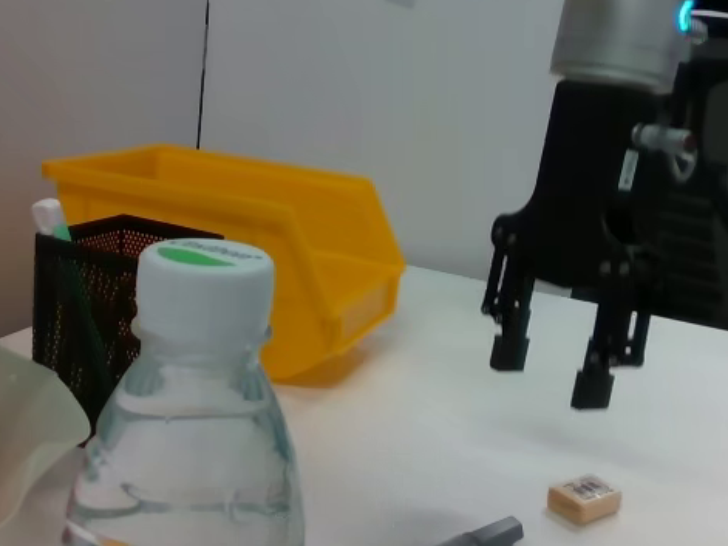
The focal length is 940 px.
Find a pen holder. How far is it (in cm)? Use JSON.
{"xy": [87, 273], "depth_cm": 47.1}
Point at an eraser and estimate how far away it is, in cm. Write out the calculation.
Location: (585, 500)
Opposite edges: (552, 511), (617, 489)
Span in the image = √((617 − 552)² + (511 − 489)²) = 69 px
Real span ≈ 3.5 cm
Depth = focal length × real span / span in the image = 940 × 3.5 / 69 = 47.7 cm
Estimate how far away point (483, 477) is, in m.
0.51
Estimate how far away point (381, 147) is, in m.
0.94
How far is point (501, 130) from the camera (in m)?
0.91
